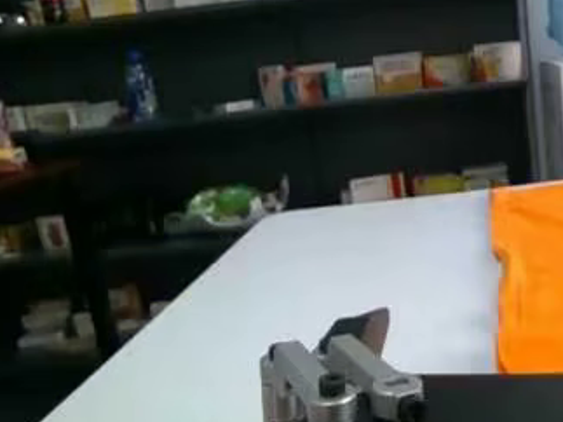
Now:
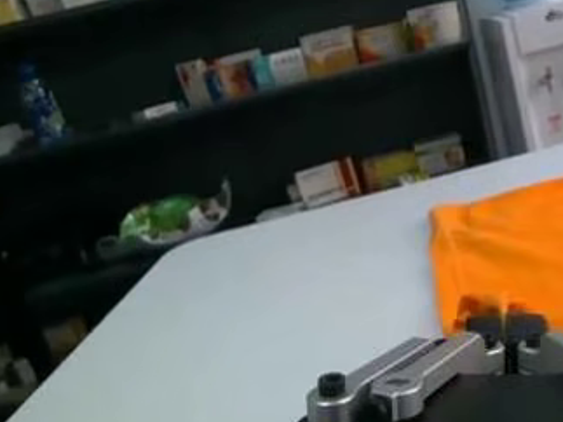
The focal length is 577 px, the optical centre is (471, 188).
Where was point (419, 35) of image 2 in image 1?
[481, 69]
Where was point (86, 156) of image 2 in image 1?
[167, 138]
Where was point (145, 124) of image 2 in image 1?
[225, 117]
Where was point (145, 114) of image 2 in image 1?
[226, 107]
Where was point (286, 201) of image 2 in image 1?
[338, 202]
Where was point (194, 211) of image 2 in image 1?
[255, 201]
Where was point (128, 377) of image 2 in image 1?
[243, 298]
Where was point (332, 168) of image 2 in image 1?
[384, 180]
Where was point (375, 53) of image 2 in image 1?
[439, 79]
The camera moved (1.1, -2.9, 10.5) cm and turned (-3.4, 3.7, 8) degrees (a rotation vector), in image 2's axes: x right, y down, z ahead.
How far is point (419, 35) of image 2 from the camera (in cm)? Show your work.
Same point in image 1: (481, 69)
Lens distortion: small
Corrected for the turn = (481, 69) rotated by (3.4, -3.7, -8) degrees = (424, 35)
Disparity in x = 424 − 419 = 5 px, too small to triangulate
Depth ≈ 158.9 cm
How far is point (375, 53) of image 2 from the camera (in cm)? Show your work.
Same point in image 1: (439, 79)
Lens distortion: small
Corrected for the turn = (439, 79) rotated by (3.4, -3.7, -8) degrees = (383, 51)
Disparity in x = 383 − 375 = 8 px, too small to triangulate
Depth ≈ 166.5 cm
